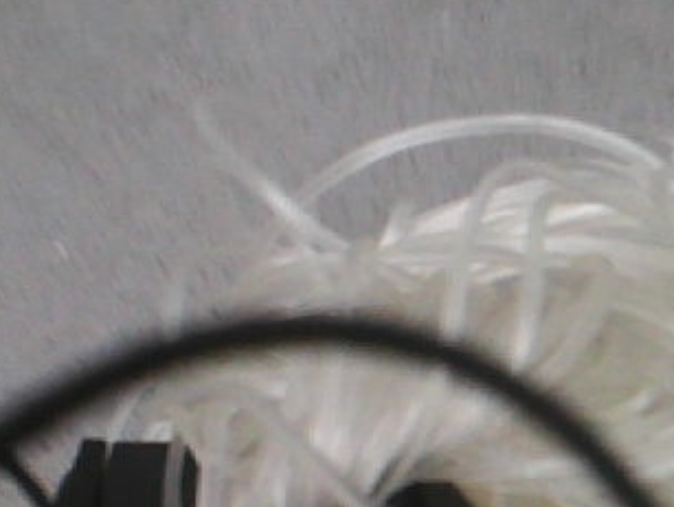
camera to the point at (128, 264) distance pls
41.7 centimeters
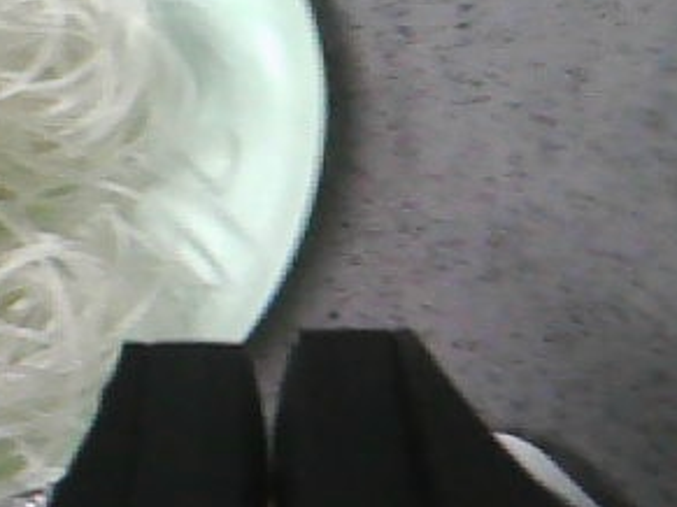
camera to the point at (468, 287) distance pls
29.7 centimeters
